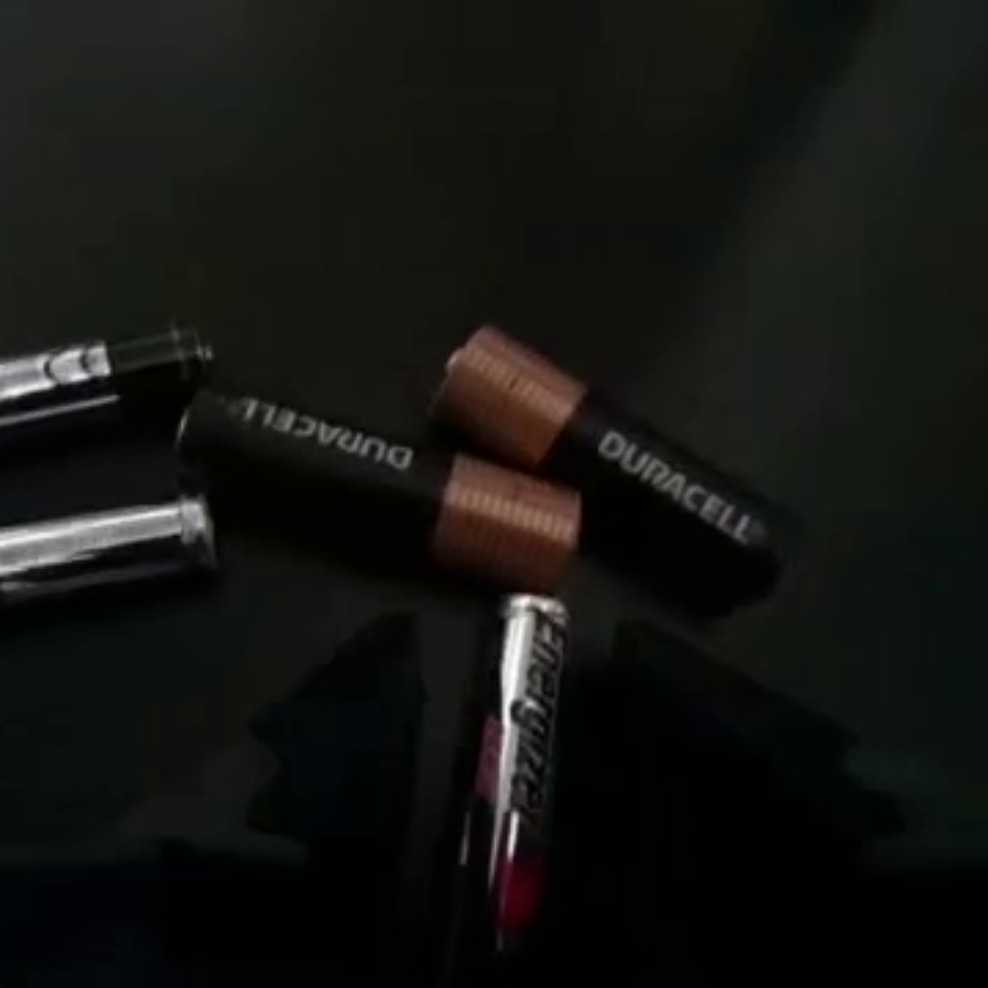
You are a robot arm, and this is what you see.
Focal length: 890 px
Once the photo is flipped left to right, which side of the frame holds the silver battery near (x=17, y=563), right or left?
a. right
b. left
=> a
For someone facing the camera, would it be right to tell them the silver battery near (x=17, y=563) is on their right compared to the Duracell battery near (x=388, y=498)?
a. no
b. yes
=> b
